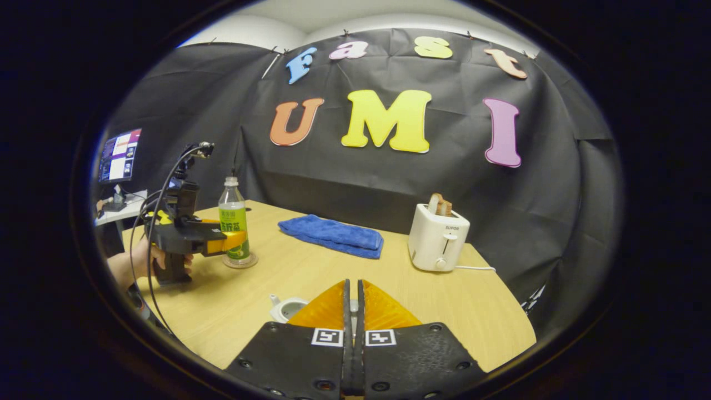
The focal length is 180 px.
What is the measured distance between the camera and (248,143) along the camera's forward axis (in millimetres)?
821

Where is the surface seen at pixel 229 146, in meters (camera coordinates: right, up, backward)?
(-0.800, 0.410, -0.812)

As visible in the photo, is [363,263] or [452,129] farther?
[452,129]

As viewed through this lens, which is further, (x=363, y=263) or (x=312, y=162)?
(x=312, y=162)

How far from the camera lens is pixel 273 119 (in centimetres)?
79.2

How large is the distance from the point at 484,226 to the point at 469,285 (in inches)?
12.28

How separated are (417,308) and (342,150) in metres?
0.66

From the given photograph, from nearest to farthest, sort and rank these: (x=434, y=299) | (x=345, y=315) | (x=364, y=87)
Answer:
(x=345, y=315)
(x=434, y=299)
(x=364, y=87)

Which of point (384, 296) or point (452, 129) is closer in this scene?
point (384, 296)

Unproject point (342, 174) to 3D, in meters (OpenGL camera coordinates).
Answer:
(-0.063, 0.139, -0.694)

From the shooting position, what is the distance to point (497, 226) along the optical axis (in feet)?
1.63

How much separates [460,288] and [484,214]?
1.137 feet

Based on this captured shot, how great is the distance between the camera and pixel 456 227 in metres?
0.36

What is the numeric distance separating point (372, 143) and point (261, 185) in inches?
25.76

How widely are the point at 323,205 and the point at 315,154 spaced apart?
0.849 ft

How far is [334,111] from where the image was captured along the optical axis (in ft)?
2.23

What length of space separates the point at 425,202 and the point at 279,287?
537 millimetres

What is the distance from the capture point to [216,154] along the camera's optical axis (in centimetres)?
74.5

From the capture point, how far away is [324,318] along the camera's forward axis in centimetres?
8.1

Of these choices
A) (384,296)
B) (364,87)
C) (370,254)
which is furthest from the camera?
(364,87)

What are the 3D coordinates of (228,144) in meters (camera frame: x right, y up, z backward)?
(-0.802, 0.429, -0.802)

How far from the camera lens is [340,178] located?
698 mm

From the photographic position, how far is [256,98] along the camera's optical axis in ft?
2.64
